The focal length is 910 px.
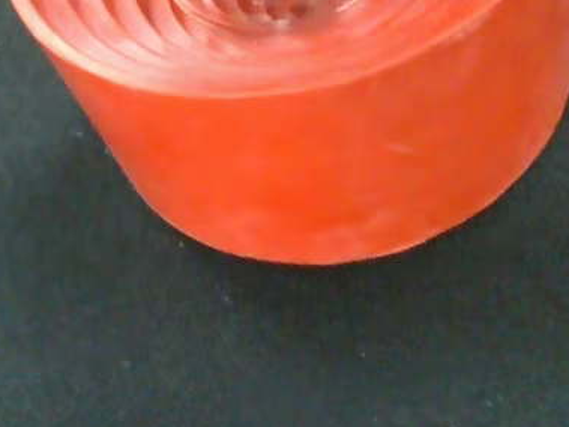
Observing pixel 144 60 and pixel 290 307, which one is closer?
pixel 144 60

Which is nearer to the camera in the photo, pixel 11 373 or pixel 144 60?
pixel 144 60

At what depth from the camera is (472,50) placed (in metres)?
0.126

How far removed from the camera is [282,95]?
122mm

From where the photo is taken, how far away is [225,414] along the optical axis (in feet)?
0.509

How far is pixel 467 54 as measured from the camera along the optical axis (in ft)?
0.413

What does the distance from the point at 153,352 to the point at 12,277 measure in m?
0.034

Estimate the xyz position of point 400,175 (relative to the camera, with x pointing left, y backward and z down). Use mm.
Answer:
(-18, -143, -6)

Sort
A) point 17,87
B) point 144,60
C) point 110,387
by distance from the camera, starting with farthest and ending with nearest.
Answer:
1. point 17,87
2. point 110,387
3. point 144,60

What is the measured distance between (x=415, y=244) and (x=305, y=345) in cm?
2.6

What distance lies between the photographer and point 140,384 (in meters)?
0.160

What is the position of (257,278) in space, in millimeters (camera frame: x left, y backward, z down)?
(5, -165, 12)

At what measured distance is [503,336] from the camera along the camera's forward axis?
15.3 centimetres

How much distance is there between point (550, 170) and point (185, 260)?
67 millimetres

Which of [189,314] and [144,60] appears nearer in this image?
[144,60]

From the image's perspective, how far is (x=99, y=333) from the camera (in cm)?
16.6

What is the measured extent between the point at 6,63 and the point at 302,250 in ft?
0.286

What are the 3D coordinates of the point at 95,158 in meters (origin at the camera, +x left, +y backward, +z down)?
(0.038, -0.184, -0.011)

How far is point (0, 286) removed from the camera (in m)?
0.174

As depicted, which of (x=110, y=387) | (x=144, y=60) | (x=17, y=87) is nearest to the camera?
(x=144, y=60)

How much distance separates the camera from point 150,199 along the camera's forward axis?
0.169 metres

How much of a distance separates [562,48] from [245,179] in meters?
0.056
